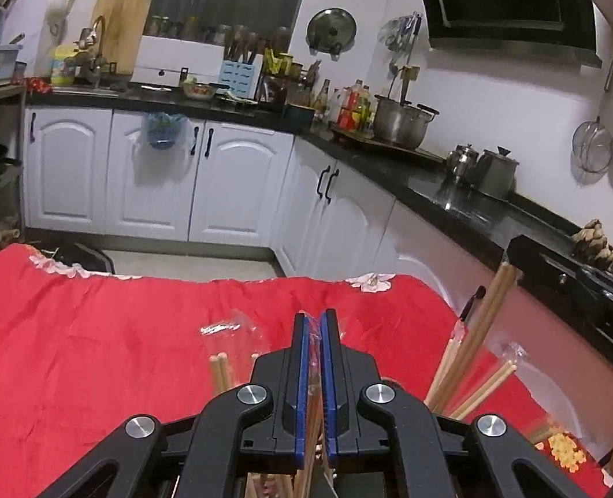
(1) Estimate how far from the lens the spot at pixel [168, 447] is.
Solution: Roughly 0.07 m.
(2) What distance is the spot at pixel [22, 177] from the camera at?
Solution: Roughly 1.16 m.
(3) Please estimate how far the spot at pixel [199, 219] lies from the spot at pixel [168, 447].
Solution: Roughly 1.63 m.
